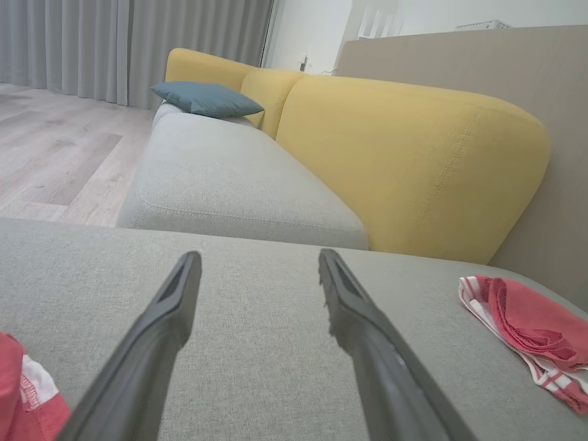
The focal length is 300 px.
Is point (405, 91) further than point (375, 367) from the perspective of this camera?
Yes

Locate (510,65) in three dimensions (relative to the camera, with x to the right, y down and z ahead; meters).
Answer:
(0.591, -0.424, 0.882)

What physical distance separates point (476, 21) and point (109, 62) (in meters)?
3.241

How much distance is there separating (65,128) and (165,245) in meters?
2.152

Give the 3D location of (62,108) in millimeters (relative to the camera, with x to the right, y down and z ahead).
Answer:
(-1958, -959, 2322)

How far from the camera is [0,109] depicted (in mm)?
1865

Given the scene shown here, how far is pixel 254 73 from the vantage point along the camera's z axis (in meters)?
2.348

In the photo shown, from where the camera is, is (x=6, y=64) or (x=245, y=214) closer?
(x=245, y=214)

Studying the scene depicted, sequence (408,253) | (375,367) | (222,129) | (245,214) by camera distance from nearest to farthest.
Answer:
(375,367) → (245,214) → (408,253) → (222,129)

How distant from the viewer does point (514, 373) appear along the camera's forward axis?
1.054 feet

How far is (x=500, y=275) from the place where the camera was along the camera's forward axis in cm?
63.3

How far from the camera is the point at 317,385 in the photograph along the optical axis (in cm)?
23.5

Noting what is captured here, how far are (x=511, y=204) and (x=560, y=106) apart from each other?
0.883 feet

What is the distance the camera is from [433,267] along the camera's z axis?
21.37 inches

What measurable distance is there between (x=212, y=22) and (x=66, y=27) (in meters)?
1.453

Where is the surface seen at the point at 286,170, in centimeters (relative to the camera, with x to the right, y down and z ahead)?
(-2.2, -14.7, 89.7)

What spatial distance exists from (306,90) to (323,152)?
42.8 centimetres

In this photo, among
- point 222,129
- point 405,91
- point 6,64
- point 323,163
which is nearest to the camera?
point 405,91

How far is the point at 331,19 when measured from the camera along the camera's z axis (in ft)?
6.297

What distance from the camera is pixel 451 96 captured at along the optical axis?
2.351ft

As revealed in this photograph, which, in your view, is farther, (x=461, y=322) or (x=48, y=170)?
(x=48, y=170)

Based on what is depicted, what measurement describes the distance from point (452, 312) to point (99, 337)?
398mm

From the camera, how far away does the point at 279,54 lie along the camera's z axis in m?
2.837
